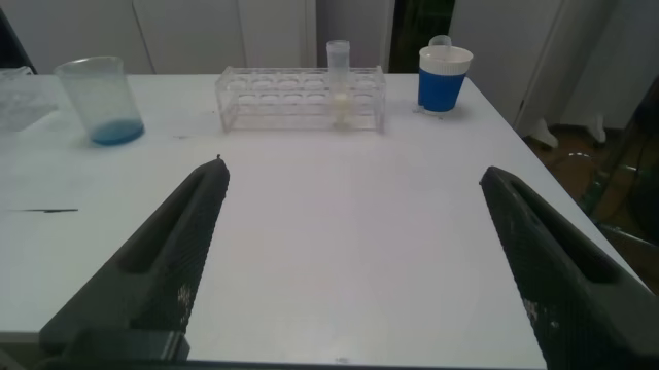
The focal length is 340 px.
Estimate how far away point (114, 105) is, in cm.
44.7
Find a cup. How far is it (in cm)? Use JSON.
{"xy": [445, 60], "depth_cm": 50.1}
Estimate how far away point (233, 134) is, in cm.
49.5
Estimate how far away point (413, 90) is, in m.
0.61
